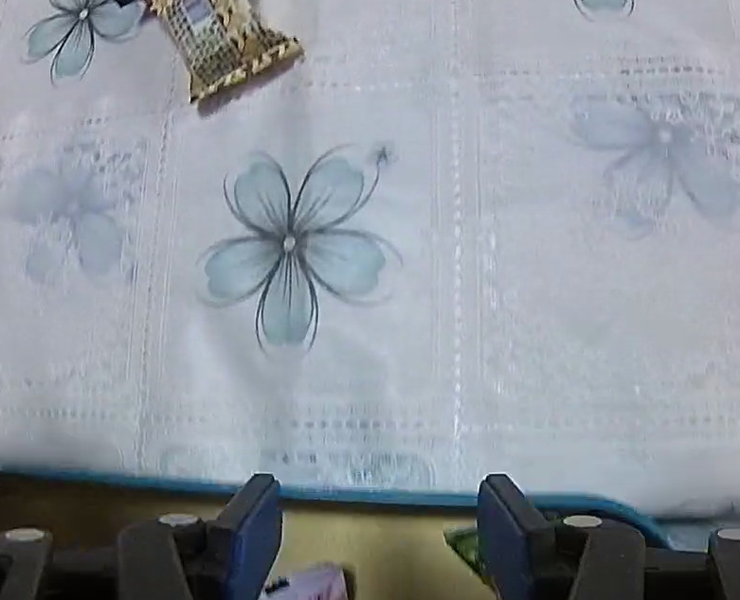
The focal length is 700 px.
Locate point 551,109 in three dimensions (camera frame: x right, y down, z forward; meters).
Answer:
(0.069, -0.073, 0.259)

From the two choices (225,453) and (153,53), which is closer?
(225,453)

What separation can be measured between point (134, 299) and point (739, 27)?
27.6 centimetres

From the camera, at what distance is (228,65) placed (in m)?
0.285

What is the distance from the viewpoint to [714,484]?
220 mm

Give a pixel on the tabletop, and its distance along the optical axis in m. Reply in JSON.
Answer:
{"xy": [558, 172], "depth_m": 0.254}

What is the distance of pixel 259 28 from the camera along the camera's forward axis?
0.278 meters

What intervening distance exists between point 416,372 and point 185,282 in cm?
10.1

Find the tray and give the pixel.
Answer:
[84,489]

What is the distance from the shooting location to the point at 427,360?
0.824 feet

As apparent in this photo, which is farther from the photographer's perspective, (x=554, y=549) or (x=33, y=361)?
(x=33, y=361)

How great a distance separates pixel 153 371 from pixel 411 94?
0.497ft

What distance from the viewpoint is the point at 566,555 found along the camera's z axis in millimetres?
92

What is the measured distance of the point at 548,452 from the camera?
236mm

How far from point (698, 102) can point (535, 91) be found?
65 mm

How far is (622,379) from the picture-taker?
23.4 cm

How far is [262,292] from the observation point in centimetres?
27.0

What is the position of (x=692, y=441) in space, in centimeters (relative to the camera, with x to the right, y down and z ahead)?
(11.1, 4.9, 22.4)

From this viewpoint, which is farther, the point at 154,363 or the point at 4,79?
the point at 4,79
